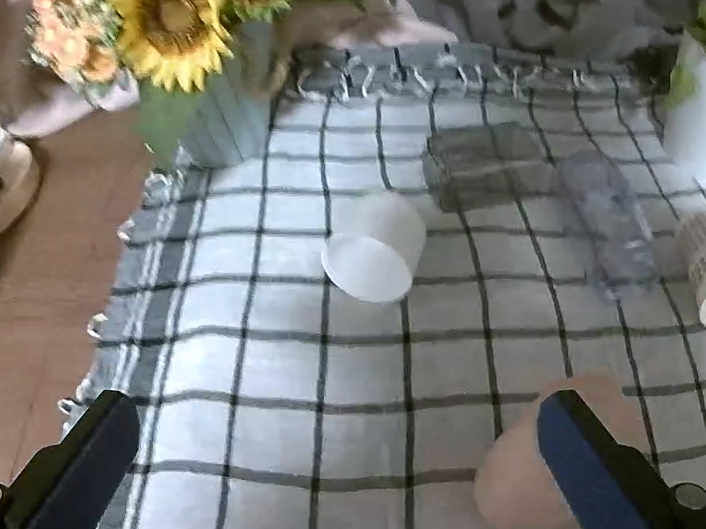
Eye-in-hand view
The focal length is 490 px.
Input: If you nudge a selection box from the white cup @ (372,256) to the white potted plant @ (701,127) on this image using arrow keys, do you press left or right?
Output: right
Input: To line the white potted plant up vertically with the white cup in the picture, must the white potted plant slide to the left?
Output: yes
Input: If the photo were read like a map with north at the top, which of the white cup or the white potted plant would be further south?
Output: the white cup
